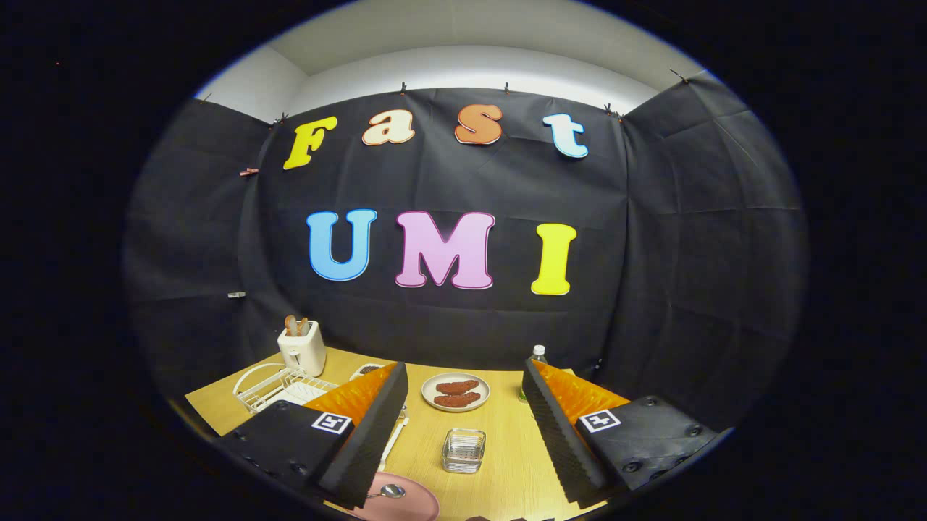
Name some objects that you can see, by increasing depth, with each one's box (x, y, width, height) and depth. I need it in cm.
- brown meat piece: [434, 392, 47, 16], 55.9 cm
- brown meat piece: [436, 380, 43, 15], 61.6 cm
- colorful letter: [283, 117, 54, 53], 72.0 cm
- colorful letter: [362, 109, 53, 36], 74.0 cm
- colorful letter: [454, 104, 48, 41], 75.6 cm
- colorful letter: [306, 209, 71, 72], 76.8 cm
- colorful letter: [542, 113, 46, 45], 77.1 cm
- colorful letter: [395, 211, 100, 78], 79.7 cm
- colorful letter: [531, 224, 45, 71], 82.1 cm

